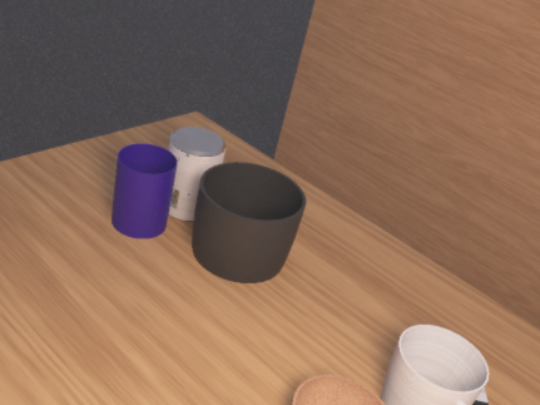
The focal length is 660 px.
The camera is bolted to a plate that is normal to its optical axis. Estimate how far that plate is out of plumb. 32 degrees
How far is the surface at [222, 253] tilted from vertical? 4 degrees
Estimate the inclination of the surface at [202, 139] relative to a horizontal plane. 0 degrees
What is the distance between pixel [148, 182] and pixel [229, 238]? 12.1 cm
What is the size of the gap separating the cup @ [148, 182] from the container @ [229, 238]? 3.4 cm
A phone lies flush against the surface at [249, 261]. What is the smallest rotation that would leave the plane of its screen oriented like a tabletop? 86 degrees
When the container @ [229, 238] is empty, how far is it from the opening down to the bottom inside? 9.5 cm
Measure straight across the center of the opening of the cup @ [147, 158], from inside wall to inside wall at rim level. 7.2 cm
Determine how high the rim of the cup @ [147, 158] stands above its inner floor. 9.0 cm
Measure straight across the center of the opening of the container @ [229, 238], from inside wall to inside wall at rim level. 12.3 cm
